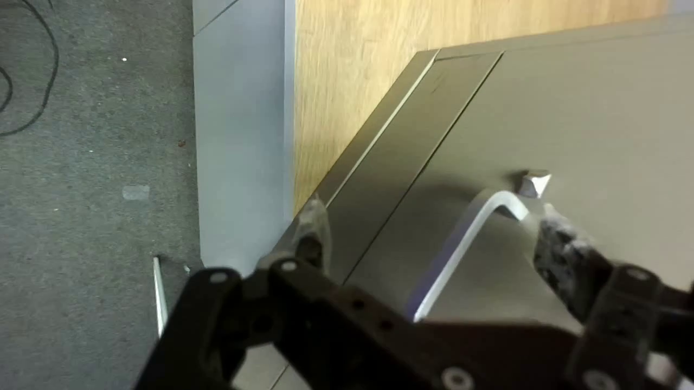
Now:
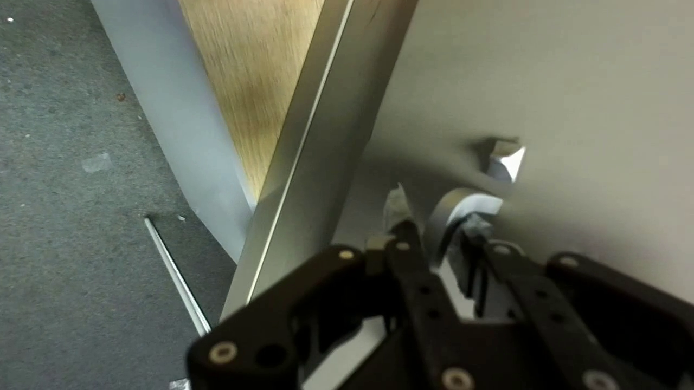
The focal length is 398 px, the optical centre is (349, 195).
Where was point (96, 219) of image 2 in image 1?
[111, 244]
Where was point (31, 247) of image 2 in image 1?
[42, 251]
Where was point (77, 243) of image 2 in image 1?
[83, 261]
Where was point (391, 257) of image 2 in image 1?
on the gripper
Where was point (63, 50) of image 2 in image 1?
[152, 93]
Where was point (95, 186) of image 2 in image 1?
[125, 213]
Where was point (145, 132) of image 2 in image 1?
[189, 179]
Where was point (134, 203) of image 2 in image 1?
[151, 240]
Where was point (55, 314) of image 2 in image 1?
[27, 327]
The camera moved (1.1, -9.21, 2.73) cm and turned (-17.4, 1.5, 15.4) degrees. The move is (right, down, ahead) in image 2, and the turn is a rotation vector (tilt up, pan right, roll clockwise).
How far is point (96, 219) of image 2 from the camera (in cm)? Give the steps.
Same point in image 1: (111, 244)
Lens distortion: small
Without the rotation = (111, 244) rotated by (17.4, -1.5, -15.4) degrees = (106, 187)
Disparity in y = 187 - 219 = -32 px
Pixels from centre = 187 - 195 = -8 px
Depth = (focal length * move down - pixels from centre * move ahead) / disparity = (398 * (-9.21) - (-8) * 2.73) / (-32) = (-3665.58 - (-21.84)) / (-32) = -3643.74 / (-32) = 113.9 cm
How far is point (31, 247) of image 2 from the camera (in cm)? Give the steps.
Same point in image 1: (42, 251)
Lens distortion: small
Without the rotation = (42, 251) rotated by (17.4, -1.5, -15.4) degrees = (44, 212)
Disparity in y = 212 - 247 = -35 px
Pixels from centre = 212 - 195 = 17 px
Depth = (focal length * move down - pixels from centre * move ahead) / disparity = (398 * (-9.21) - 17 * 2.73) / (-35) = (-3665.58 - 46.41) / (-35) = -3711.99 / (-35) = 106.1 cm
